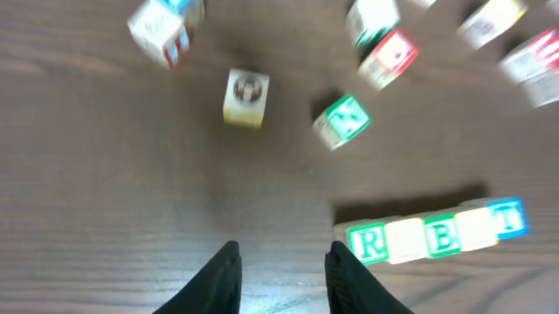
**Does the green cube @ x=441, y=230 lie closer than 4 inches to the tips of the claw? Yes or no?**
No.

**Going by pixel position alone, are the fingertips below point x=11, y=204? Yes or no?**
Yes.

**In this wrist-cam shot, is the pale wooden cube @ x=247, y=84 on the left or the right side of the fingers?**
Left.

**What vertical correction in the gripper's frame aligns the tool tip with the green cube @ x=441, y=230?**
Down by 2.9 inches.

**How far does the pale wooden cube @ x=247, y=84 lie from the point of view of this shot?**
8.3 inches.

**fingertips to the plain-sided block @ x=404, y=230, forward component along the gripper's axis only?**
3.8 inches.

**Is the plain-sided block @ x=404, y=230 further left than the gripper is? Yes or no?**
No.

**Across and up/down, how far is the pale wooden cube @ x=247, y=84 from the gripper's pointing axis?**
Left by 1.0 inches / up by 1.1 inches.

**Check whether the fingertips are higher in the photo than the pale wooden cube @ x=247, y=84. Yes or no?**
No.

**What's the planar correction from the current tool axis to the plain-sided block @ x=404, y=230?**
Right by 3.7 inches / down by 2.8 inches.

